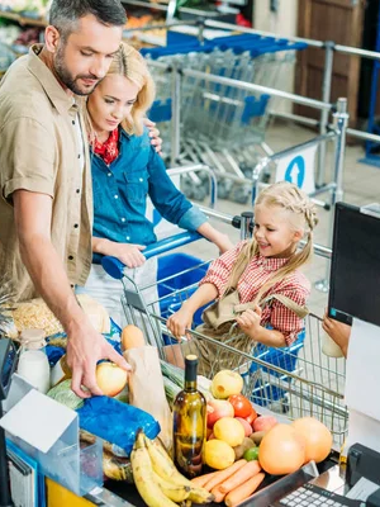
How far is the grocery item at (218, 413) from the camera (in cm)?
221.1
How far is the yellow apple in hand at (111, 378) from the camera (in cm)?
218.6
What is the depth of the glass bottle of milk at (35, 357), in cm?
221.7
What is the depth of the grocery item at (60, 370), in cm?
228.1
